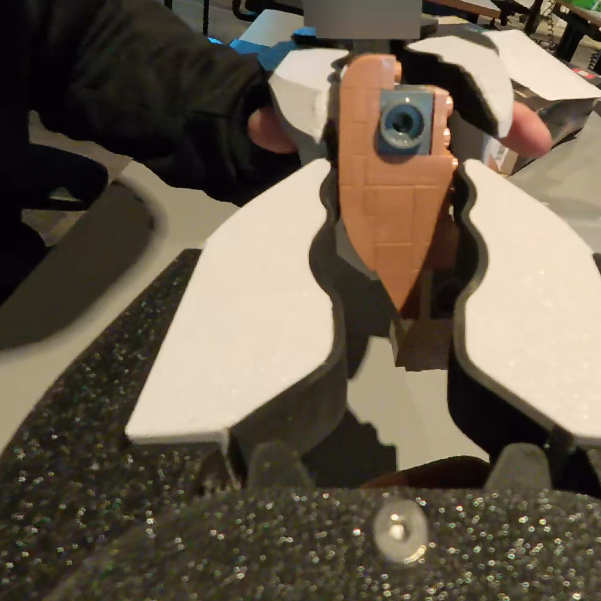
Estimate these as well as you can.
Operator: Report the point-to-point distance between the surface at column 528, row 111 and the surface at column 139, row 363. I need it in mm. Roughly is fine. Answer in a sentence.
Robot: The estimated distance from the surface at column 139, row 363 to the surface at column 528, row 111 is 200mm.
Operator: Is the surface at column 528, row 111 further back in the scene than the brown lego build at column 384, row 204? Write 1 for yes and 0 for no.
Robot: 1
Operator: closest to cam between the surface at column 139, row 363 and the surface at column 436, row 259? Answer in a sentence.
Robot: Comparing the surface at column 139, row 363 and the surface at column 436, row 259, the smaller distance from the camera belongs to the surface at column 139, row 363.
